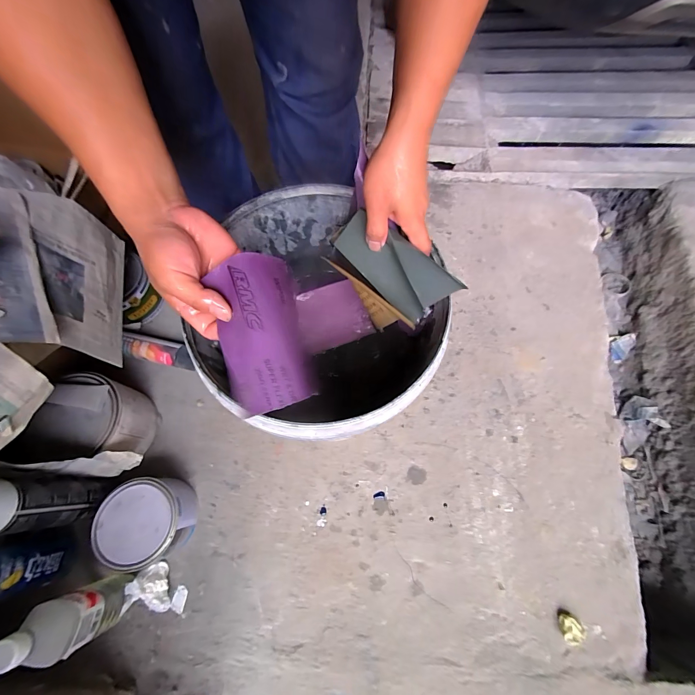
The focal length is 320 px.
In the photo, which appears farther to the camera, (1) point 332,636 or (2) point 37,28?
(1) point 332,636

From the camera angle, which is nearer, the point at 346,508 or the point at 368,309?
the point at 368,309

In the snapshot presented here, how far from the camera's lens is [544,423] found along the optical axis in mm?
701

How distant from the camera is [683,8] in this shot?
0.623 metres

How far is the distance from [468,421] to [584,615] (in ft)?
1.222

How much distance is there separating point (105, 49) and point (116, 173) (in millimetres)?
85

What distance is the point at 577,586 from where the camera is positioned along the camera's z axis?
587mm

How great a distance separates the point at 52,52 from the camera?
0.745ft

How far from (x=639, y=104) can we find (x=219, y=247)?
153.0 cm

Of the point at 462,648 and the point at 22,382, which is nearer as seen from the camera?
the point at 22,382

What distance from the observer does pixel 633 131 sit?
1018mm

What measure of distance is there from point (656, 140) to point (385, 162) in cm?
125.6

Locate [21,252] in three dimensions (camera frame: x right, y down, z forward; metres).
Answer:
(-0.443, -0.129, 0.437)

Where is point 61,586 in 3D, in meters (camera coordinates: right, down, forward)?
(-0.488, 0.408, 0.551)

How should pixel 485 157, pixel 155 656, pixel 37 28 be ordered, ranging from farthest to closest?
pixel 485 157
pixel 155 656
pixel 37 28

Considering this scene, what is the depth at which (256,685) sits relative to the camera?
1.725 feet

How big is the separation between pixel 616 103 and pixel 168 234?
1.537 meters

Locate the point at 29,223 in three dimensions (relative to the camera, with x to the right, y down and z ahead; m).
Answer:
(-0.464, -0.181, 0.470)

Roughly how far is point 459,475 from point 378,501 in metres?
0.172

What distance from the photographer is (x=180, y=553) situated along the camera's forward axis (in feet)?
1.919

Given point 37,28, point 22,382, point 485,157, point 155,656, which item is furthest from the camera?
point 485,157

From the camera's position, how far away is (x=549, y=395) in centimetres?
71.8

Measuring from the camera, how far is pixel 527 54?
1.207m
